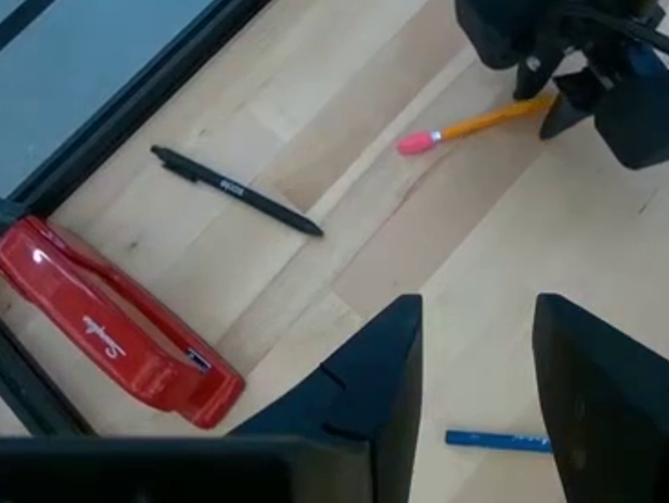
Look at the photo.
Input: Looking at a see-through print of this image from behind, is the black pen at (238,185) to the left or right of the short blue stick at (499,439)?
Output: right
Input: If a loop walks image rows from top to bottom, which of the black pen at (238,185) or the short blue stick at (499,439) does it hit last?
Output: the short blue stick
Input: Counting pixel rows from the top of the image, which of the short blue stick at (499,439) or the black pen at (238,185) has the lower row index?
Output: the black pen
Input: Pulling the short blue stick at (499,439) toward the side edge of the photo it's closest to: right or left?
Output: right
